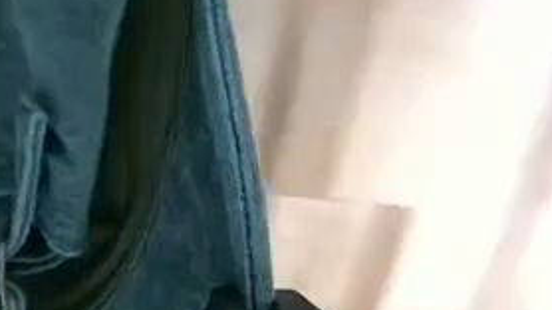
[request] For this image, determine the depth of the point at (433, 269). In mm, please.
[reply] 219
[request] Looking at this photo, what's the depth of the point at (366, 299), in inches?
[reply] 8.7
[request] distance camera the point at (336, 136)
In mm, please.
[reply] 190
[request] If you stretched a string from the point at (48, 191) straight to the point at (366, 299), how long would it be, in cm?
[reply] 11.3
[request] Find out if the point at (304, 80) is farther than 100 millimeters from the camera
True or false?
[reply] true
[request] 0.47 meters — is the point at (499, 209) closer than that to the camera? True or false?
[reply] true
